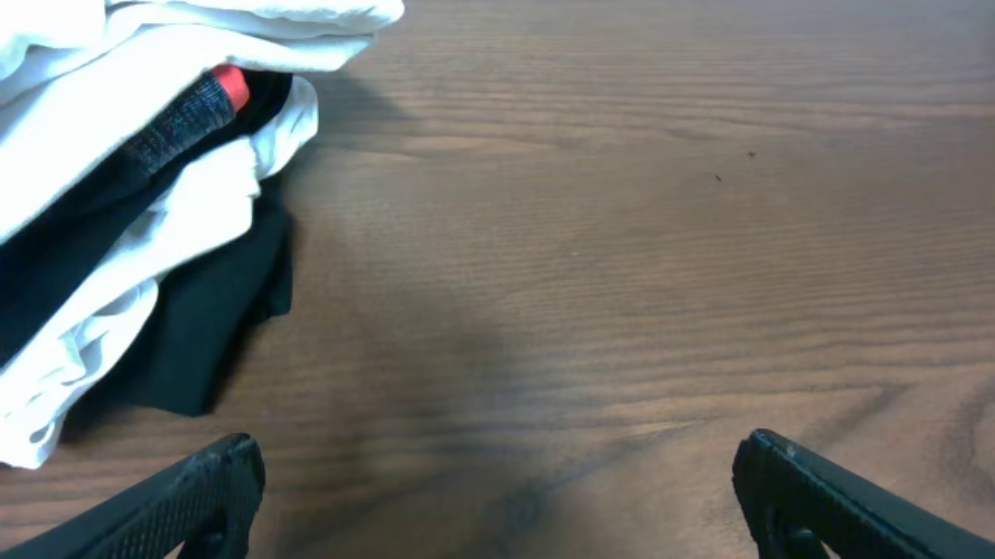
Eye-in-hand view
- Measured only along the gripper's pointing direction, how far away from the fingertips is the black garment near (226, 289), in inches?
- 4 inches
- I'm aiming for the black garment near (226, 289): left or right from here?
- left
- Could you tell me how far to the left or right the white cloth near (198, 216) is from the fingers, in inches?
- 4 inches to the left
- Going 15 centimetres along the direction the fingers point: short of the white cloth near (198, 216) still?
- no
